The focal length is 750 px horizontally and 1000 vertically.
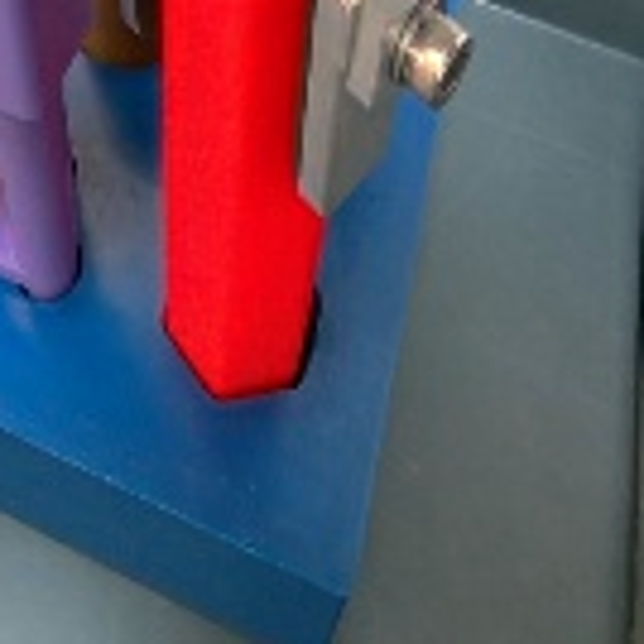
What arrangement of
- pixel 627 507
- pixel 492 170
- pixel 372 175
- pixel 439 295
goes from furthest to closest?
pixel 492 170 > pixel 439 295 > pixel 627 507 > pixel 372 175

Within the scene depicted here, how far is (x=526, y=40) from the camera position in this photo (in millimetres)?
340

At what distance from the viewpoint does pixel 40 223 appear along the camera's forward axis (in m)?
0.18

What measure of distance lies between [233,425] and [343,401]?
2.9 centimetres

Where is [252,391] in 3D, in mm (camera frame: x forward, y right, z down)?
(192, -18, 13)

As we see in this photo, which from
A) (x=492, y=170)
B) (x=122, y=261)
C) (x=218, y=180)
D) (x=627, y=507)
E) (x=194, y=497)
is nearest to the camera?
(x=218, y=180)

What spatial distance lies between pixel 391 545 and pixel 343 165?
121 mm

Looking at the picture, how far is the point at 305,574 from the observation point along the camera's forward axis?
0.18 metres

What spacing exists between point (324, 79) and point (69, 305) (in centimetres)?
10.2

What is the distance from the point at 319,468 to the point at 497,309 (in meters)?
0.11

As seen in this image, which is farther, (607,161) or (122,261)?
(607,161)

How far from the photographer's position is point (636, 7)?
334 mm

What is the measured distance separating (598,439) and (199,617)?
13.6 centimetres

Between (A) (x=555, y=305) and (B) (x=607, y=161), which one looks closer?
(A) (x=555, y=305)

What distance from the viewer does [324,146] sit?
133 mm

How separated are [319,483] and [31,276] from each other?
0.08m

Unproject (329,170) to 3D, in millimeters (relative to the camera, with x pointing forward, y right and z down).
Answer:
(137, 1, -21)

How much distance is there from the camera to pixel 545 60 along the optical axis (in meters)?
0.34

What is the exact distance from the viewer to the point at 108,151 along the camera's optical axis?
21.9 centimetres

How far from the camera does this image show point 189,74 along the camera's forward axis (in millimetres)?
137

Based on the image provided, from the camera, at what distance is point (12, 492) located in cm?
20.4

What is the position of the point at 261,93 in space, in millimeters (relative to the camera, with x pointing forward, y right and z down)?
(130, -11, -30)

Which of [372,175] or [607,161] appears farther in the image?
[607,161]
